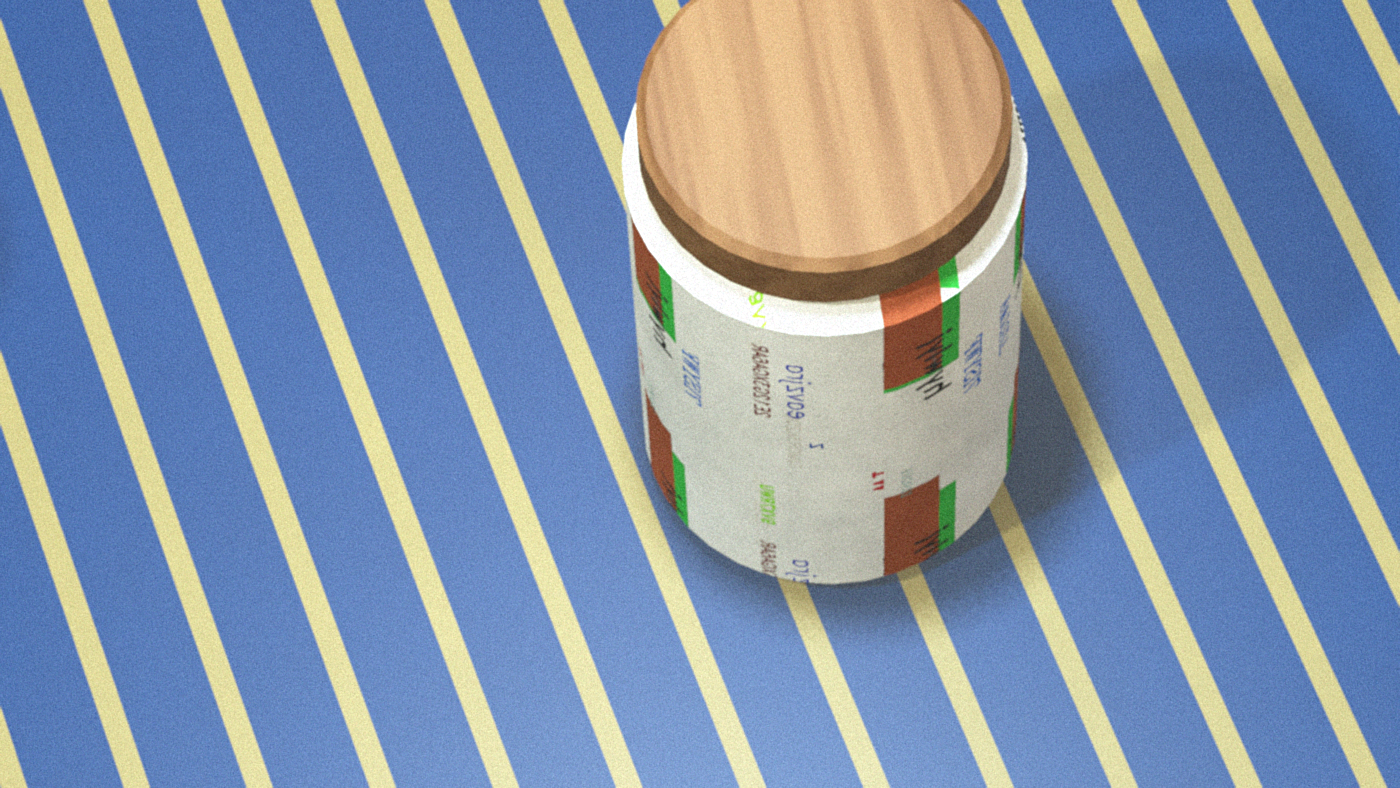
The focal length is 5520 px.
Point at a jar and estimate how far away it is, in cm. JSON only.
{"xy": [827, 277], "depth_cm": 101.8}
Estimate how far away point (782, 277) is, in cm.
102.0
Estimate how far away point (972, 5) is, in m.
1.19
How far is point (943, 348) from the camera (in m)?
1.05
